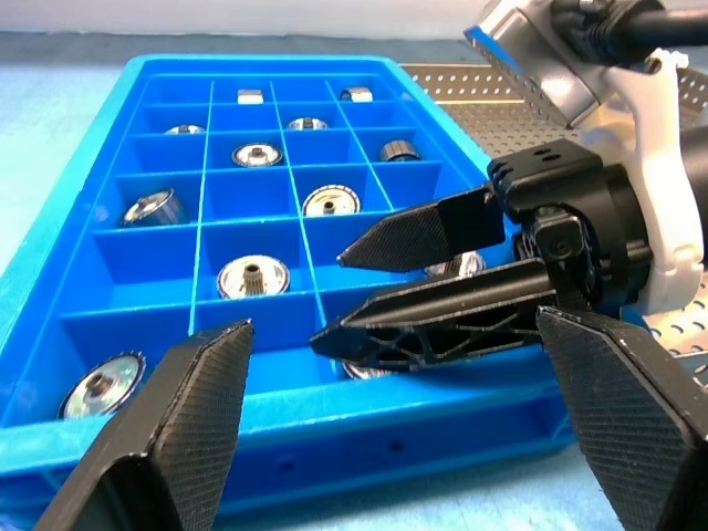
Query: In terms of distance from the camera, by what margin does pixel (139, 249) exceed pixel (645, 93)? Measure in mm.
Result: 116 mm
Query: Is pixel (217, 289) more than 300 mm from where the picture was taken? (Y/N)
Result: N
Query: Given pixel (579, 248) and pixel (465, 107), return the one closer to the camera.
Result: Pixel (579, 248)
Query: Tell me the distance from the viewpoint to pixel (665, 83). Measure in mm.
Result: 110 mm
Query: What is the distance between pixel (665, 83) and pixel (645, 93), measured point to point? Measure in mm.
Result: 5 mm
